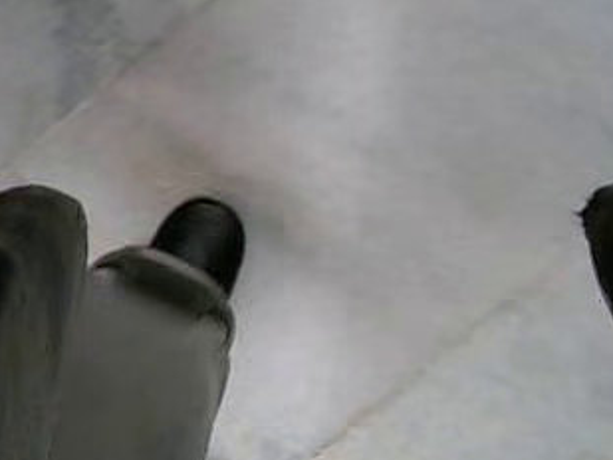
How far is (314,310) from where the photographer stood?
630 mm

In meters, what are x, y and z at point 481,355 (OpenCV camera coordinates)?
(0.130, 0.092, 0.636)

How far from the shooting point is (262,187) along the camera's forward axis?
61.8 centimetres

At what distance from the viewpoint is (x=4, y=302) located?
0.07 meters

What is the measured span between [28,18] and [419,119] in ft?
1.03

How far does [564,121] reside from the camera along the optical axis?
621mm

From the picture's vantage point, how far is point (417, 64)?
614 mm

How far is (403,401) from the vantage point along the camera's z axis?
0.64 metres

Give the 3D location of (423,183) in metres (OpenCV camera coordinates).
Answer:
(0.088, -0.037, 0.622)

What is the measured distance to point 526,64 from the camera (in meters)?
0.62

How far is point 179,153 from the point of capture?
61.3 centimetres

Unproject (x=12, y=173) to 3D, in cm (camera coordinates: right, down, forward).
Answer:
(-23.1, -4.4, 61.0)

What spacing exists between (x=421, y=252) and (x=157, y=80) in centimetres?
24.2

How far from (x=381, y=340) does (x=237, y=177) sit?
16.6cm

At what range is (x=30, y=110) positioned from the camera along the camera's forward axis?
1.985 ft

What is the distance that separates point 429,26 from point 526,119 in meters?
0.10

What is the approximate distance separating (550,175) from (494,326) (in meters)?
0.12

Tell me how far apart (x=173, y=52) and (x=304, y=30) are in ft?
0.34
